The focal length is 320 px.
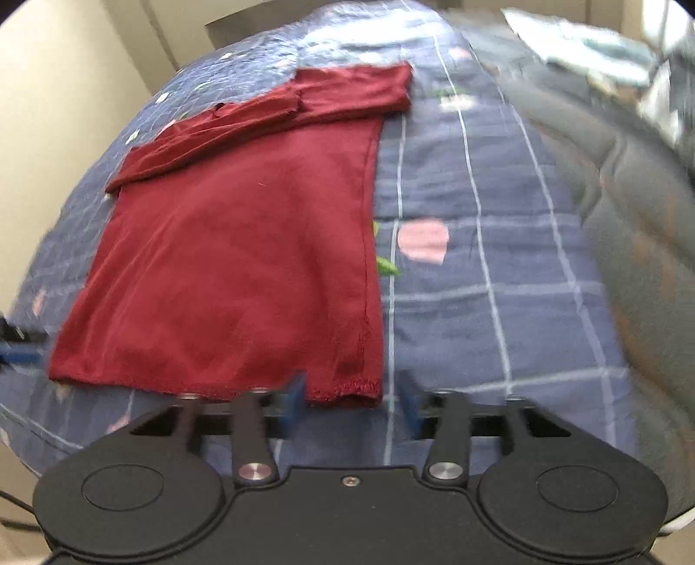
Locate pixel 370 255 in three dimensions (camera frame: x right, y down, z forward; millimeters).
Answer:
(13, -32, 237)

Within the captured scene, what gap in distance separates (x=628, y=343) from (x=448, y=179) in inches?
8.56

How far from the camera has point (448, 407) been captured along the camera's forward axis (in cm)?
8.4

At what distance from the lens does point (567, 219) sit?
8.99 inches

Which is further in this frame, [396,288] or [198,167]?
[198,167]

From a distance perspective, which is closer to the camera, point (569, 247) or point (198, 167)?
point (569, 247)

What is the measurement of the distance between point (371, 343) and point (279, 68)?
2.294 ft

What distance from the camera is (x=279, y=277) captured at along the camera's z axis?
0.804ft

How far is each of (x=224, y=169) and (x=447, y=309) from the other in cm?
31.0

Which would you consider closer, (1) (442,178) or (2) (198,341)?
(2) (198,341)

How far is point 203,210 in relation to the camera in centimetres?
31.6

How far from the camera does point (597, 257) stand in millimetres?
235

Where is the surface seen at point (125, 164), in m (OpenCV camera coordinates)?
(-0.422, -0.249, 0.457)

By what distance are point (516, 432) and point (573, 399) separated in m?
0.126

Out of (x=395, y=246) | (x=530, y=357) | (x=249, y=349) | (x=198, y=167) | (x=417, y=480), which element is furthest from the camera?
(x=198, y=167)

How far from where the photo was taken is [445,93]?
1.212 feet

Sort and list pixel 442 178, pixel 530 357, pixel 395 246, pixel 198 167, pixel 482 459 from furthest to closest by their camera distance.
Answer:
pixel 198 167 → pixel 442 178 → pixel 395 246 → pixel 530 357 → pixel 482 459

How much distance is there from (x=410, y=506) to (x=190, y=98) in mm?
893

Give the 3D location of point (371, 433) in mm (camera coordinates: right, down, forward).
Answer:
(11, 77, 175)

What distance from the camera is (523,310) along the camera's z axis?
0.634 feet

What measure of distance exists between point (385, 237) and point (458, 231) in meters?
0.059

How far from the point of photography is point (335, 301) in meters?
0.212

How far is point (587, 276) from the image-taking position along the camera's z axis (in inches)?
7.74
